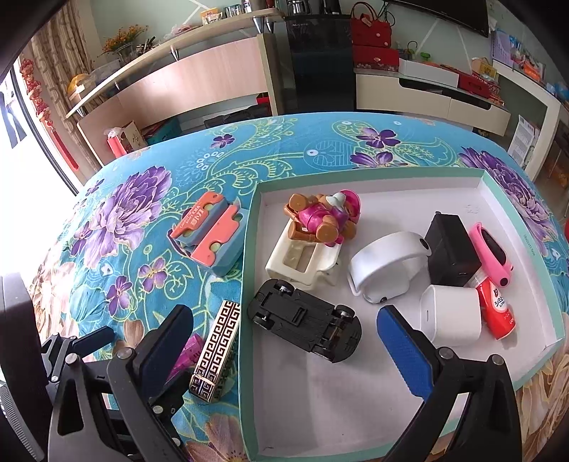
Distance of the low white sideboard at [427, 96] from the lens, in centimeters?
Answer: Around 85.6 centimeters.
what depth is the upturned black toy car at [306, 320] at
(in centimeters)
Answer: I'd estimate 13.1 centimeters.
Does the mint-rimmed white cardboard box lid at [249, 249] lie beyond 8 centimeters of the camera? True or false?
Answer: True.
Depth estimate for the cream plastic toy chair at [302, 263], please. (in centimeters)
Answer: The cream plastic toy chair at [302, 263] sits about 15.5 centimeters away.
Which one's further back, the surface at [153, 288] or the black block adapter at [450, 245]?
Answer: It's the surface at [153, 288].
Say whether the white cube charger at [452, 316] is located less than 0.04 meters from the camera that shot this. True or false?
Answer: False.
